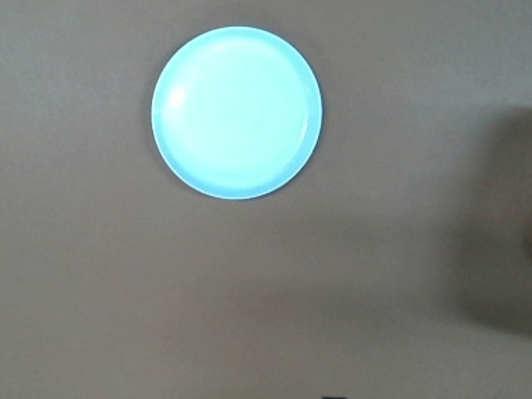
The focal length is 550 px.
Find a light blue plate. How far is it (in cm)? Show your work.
Location: (237, 106)
Edges: (237, 27), (237, 199)
Span in pixels = 199 - 27 = 172 px
Physical span ≈ 18.6 cm
Depth = focal length * physical span / span in pixels = 550 * 18.6 / 172 = 59.5 cm
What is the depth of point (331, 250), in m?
0.633
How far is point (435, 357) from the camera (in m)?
0.647
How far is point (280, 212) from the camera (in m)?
0.629
